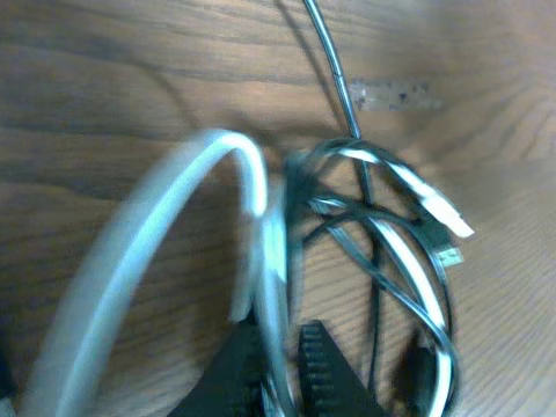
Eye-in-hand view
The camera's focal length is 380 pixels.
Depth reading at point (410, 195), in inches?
Approx. 8 inches.
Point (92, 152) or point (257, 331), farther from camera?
Point (92, 152).
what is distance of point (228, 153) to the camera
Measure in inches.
Approx. 5 inches.
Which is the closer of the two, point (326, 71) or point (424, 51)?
Point (326, 71).
